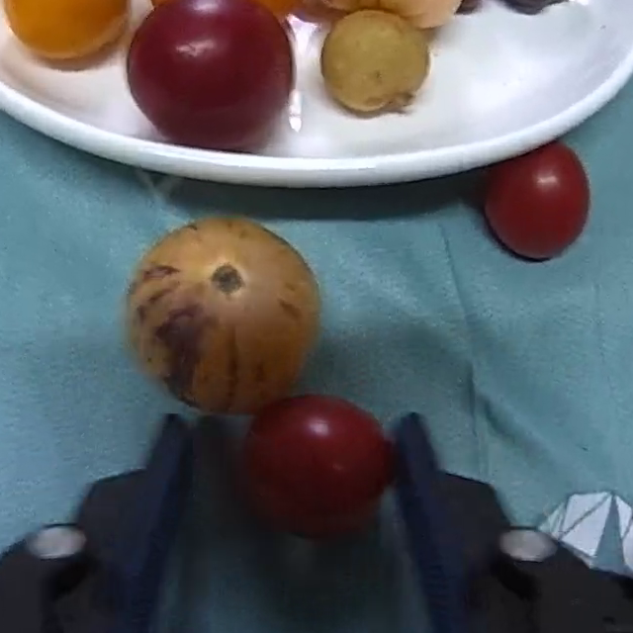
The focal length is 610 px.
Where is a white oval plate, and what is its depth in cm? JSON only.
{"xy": [615, 42], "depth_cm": 15.7}
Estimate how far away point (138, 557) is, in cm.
7.5
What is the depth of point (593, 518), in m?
0.133
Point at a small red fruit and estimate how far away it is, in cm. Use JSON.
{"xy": [317, 465], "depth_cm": 11.0}
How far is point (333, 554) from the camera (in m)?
0.126
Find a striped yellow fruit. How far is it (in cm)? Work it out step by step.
Position in the image: (223, 315)
Endpoints: (181, 401), (262, 226)
Size in pixels = √((262 - 181)² + (401 - 226)²) = 193 px
Actual size ≈ 3.9 cm
Depth = focal length × actual size / size in pixels = 610 × 3.9 / 193 = 12.3 cm
